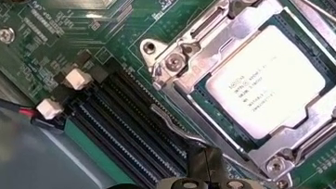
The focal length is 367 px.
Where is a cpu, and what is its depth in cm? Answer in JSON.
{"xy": [268, 84], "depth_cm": 16.3}
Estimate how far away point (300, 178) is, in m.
0.179
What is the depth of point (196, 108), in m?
0.173
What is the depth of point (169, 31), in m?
0.170
